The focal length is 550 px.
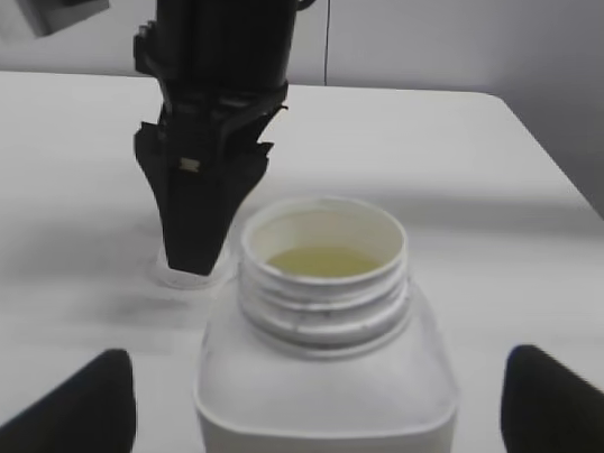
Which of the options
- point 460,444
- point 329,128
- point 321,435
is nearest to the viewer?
point 321,435

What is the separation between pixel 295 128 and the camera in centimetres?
49.8

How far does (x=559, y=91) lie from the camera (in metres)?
0.604

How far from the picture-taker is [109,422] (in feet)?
0.346

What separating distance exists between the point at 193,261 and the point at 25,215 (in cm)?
15.1

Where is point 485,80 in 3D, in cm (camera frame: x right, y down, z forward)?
(19.9, -15.9, 60.1)

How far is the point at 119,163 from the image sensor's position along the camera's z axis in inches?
16.62

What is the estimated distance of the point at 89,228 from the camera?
0.342m

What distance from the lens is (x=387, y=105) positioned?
55.5 centimetres

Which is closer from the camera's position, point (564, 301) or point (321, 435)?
point (321, 435)

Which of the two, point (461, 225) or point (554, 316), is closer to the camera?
point (554, 316)

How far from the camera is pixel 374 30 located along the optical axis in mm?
580

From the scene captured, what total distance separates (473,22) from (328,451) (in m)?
0.556

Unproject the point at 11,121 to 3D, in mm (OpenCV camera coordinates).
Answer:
(-252, -91, 485)

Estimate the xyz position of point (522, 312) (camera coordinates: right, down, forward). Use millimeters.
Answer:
(115, 45, 288)

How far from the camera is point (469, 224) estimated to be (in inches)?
14.35

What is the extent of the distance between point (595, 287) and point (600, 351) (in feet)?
0.187

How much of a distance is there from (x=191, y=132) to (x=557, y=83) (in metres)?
0.499

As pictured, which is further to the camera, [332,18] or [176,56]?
[332,18]

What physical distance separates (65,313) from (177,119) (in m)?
0.115

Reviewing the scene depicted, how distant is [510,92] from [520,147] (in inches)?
6.08

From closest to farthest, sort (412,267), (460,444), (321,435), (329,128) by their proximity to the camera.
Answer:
1. (321,435)
2. (460,444)
3. (412,267)
4. (329,128)

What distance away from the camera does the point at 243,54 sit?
9.21 inches
